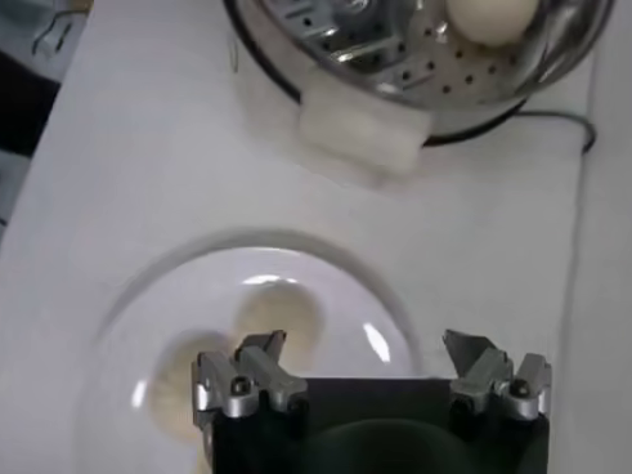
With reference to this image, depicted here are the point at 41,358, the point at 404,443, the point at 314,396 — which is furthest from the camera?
the point at 41,358

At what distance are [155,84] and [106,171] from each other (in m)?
0.101

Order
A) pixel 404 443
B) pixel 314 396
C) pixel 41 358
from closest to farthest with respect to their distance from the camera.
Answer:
1. pixel 404 443
2. pixel 314 396
3. pixel 41 358

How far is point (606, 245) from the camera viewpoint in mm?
460

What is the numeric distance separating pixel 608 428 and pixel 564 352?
9.2 cm

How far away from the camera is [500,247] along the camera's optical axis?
0.448 m

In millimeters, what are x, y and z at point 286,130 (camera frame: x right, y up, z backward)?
(-30, 110, -442)

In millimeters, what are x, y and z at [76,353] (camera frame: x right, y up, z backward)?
(-212, -103, -387)

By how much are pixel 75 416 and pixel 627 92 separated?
69.1 cm

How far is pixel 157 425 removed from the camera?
0.382 m

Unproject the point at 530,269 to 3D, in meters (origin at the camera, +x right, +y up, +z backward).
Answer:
(0.238, -0.036, -0.448)

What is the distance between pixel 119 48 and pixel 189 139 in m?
0.119

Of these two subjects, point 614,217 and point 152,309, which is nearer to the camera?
point 152,309

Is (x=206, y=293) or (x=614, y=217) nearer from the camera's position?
(x=206, y=293)

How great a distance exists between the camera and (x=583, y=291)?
450 mm

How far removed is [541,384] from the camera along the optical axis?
0.148 metres

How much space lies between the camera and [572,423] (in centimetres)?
42.5

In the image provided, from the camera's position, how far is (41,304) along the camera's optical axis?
39.1cm

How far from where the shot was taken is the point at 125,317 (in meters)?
0.393

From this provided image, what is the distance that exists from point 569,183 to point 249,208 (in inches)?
14.44

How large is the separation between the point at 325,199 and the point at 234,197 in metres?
0.090

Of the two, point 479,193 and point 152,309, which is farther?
point 479,193

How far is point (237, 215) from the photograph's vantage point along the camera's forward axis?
422 mm
